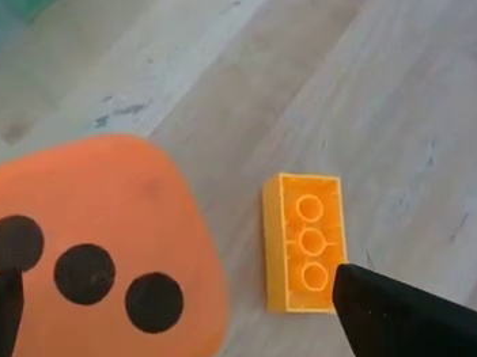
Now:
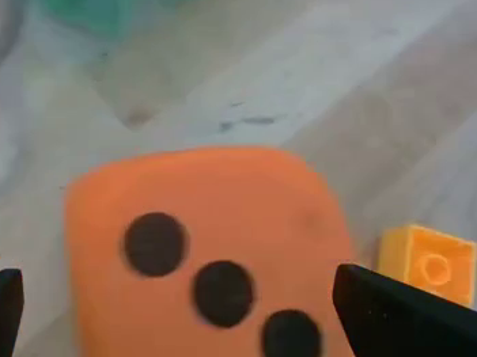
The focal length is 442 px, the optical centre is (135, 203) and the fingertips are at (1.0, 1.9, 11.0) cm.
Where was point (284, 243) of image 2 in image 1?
[132, 216]
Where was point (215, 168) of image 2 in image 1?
[56, 164]
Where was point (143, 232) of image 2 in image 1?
[0, 237]
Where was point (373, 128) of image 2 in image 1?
[236, 94]
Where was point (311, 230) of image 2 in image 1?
[154, 198]
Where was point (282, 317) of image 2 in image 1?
[142, 283]
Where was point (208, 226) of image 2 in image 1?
[59, 217]
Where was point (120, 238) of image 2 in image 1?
out of view
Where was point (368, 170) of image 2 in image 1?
[240, 132]
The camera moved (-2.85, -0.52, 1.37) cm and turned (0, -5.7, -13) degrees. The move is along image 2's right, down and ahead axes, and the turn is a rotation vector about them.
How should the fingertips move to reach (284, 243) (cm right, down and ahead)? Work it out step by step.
Match in image 1: (132, 216)
Lens distortion: small
Without the rotation = (132, 216) rotated by (0, 5.7, 13) degrees = (173, 220)
Parallax in x = 173 − 284 = -111 px
Pixels from centre = 173 − 135 = 38 px
Depth = (focal length × move right − pixels from centre × move ahead) ÷ parallax = (442 × (-2.85) − 38 × 1.37) ÷ (-111) = (-1259.7 − 52.06) ÷ (-111) = -1311.76 ÷ (-111) = 11.8 cm
Right of the camera = (x − centre x) × depth ÷ focal length = (284 − 135) × 11.8 ÷ 442 = 4.0 cm
Down from the camera = (y − centre y) × depth ÷ focal length = (243 − 203) × 11.8 ÷ 442 = 1.1 cm
From the fingertips = (right, down, depth) − fingertips = (4.0, 1.1, 11.8) − (1.0, 1.9, 11.0) = (3.0, -0.8, 0.8) cm
Between the fingers? maybe
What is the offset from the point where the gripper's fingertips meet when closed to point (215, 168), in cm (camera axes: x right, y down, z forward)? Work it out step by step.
Match in image 1: (56, 164)
Lens distortion: small
Without the rotation = (56, 164) rotated by (0, 5.7, 13) degrees = (111, 153)
Parallax in x = 111 − 215 = -104 px
Pixels from centre = 111 − 135 = -24 px
Depth = (focal length × move right − pixels from centre × move ahead) ÷ parallax = (442 × (-2.85) − (-24) × 1.37) ÷ (-104) = (-1259.7 − (-32.88)) ÷ (-104) = -1226.82 ÷ (-104) = 11.8 cm
Right of the camera = (x − centre x) × depth ÷ focal length = (215 − 135) × 11.8 ÷ 442 = 2.1 cm
Down from the camera = (y − centre y) × depth ÷ focal length = (168 − 203) × 11.8 ÷ 442 = -0.9 cm
From the fingertips = (right, down, depth) − fingertips = (2.1, -0.9, 11.8) − (1.0, 1.9, 11.0) = (1.1, -2.8, 0.8) cm
Between the fingers? no
